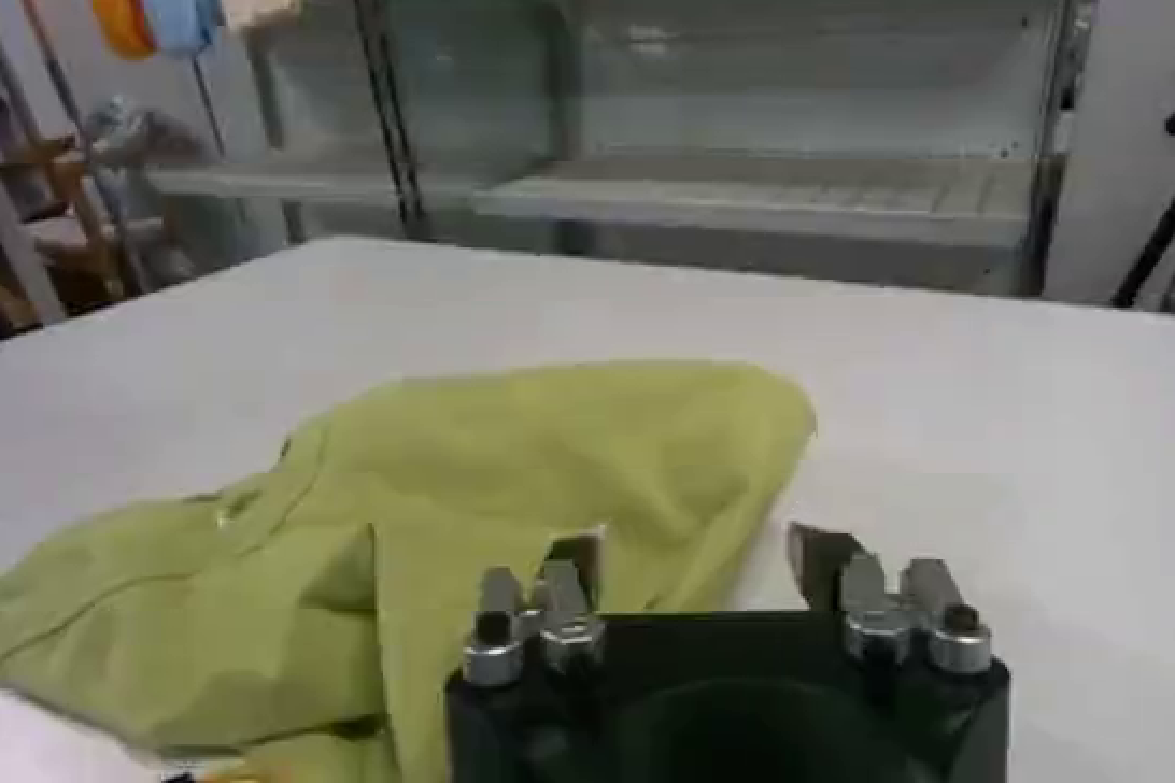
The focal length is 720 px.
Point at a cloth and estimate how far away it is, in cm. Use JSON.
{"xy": [278, 672], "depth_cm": 20.6}
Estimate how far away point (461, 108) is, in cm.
123.4
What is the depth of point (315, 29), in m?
1.627
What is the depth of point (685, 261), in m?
1.496
